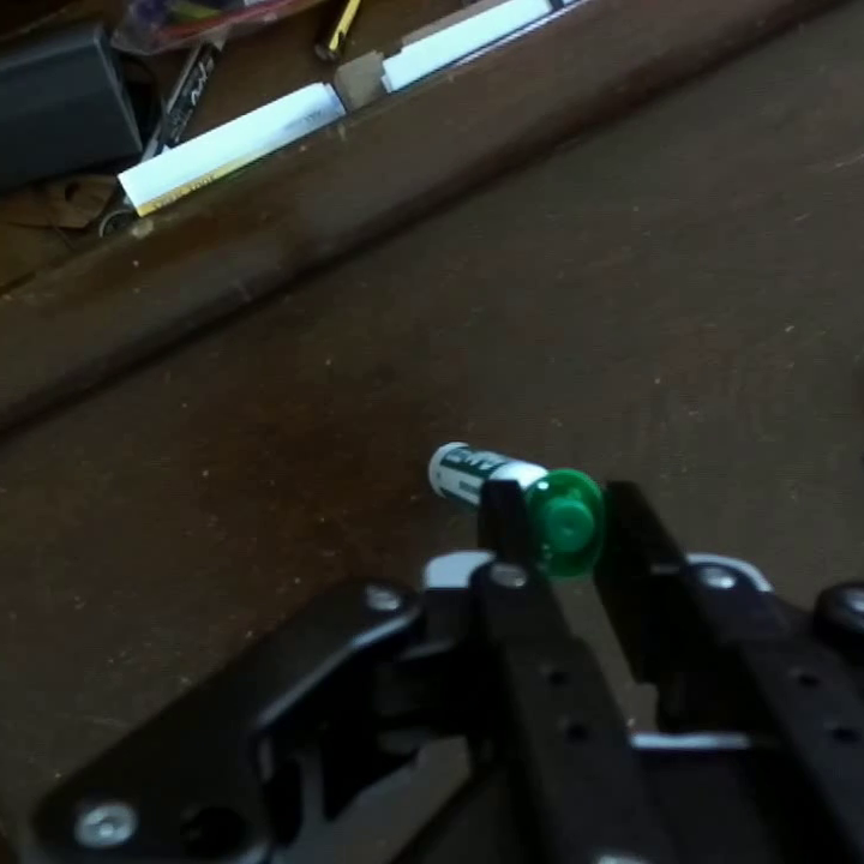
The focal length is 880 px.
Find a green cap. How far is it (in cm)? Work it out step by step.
Position in the image: (564, 499)
Endpoints: (557, 469), (582, 574)
Apparent size = sqrt((582 - 557)**2 + (574 - 469)**2) = 108 px
Actual size ~ 2.0 cm
Depth = focal length * actual size / apparent size = 880 * 2.0 / 108 = 16.3 cm
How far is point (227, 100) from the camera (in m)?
0.38
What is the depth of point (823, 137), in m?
0.30
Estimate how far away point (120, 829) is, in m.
0.08
